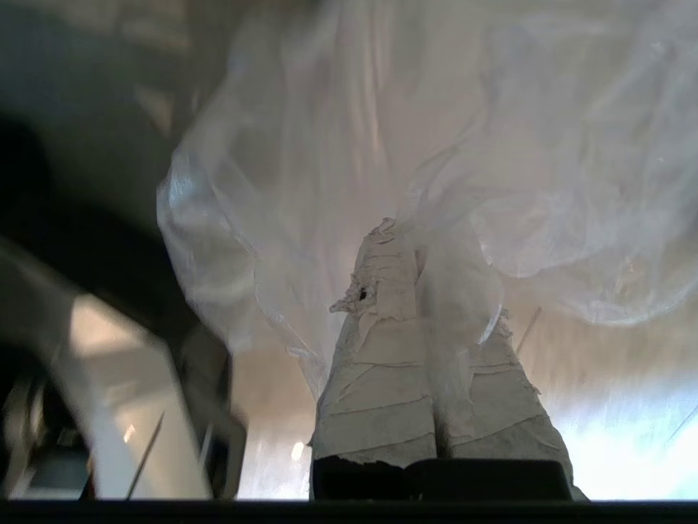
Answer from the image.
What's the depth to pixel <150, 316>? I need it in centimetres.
41.9 cm.
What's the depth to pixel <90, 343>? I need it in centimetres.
39.6 cm.
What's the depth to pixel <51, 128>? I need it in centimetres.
56.0 cm.
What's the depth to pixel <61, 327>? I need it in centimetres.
38.5 cm.
